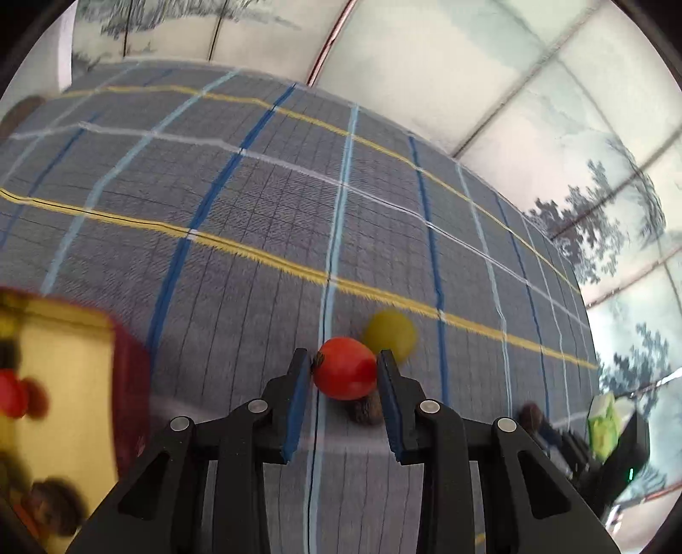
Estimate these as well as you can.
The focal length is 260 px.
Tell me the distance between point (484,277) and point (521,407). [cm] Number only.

16.2

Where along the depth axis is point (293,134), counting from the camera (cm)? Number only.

25.0

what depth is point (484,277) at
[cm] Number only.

28.1

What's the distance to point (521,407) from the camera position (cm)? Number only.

22.0

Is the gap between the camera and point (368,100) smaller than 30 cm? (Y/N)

N.

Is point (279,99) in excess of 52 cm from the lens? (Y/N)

N.

